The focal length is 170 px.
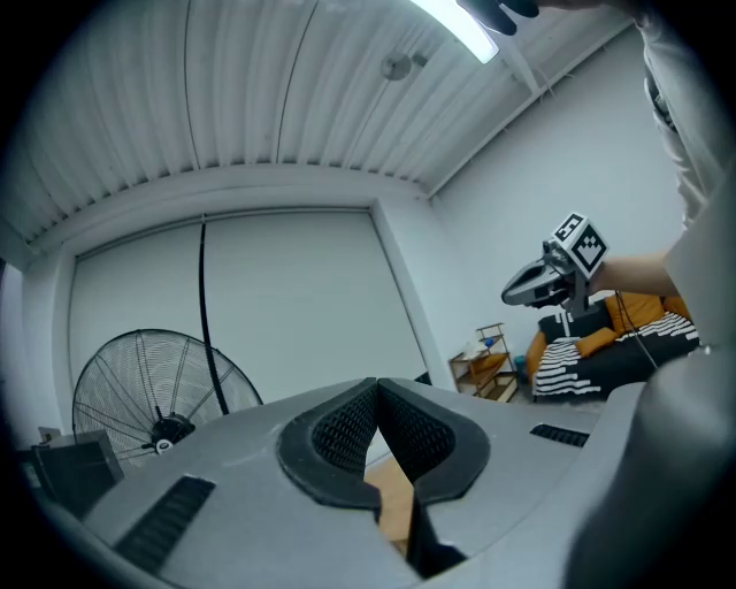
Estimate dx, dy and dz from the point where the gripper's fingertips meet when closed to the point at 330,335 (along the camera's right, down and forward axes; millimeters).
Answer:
(-335, 271, 1227)

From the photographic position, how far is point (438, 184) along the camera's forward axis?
1994 millimetres

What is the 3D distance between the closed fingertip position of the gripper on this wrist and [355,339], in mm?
1356

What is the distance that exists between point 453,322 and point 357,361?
1.07m

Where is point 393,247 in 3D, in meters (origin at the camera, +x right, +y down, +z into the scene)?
(0.225, -0.478, 1.745)

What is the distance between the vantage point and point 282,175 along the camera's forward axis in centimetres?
126.6

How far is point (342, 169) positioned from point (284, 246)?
1.01 m

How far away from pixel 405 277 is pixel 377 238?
0.56 meters

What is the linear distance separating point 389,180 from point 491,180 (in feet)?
4.00

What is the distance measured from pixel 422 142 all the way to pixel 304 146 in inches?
48.00

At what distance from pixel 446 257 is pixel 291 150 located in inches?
78.76

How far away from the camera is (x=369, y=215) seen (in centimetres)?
193.8

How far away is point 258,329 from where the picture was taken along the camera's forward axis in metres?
1.11

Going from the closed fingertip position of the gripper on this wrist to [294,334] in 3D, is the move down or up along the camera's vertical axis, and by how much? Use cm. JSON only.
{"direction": "down", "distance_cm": 24.4}

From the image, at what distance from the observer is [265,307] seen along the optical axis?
3.862ft

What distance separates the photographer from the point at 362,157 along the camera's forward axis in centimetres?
155.5

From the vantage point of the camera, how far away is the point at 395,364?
1.51 meters

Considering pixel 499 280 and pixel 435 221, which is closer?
pixel 499 280

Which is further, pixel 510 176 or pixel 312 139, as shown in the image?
pixel 510 176

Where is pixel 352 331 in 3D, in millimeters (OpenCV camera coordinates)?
(-163, 314, 1429)

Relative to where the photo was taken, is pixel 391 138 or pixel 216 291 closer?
pixel 216 291

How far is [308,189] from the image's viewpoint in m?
1.40

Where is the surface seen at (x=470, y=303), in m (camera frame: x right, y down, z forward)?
(1.210, 0.107, 1.965)

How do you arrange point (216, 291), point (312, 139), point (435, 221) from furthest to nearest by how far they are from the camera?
point (435, 221)
point (312, 139)
point (216, 291)

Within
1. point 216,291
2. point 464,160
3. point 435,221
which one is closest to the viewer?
point 216,291

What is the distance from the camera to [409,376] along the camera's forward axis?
1532 mm

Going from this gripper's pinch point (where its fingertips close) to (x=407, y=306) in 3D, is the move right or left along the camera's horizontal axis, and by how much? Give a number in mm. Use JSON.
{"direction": "right", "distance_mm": 354}
